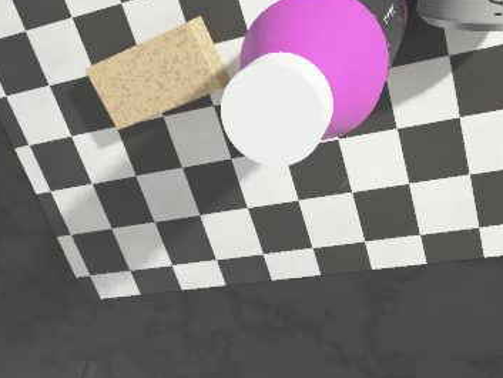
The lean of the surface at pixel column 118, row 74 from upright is 90 degrees.
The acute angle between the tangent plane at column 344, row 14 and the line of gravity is 20 degrees.
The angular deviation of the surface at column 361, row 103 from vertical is 22 degrees.
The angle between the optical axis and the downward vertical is 31 degrees.
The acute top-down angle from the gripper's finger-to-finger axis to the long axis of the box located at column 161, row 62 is 23 degrees.
